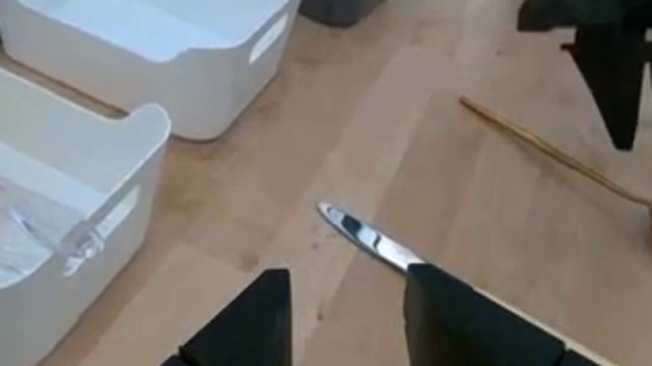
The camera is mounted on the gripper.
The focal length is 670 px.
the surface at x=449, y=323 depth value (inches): 3
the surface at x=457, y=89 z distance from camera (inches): 22
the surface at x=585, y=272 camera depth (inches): 17
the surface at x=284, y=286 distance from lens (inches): 4
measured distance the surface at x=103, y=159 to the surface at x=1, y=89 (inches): 3
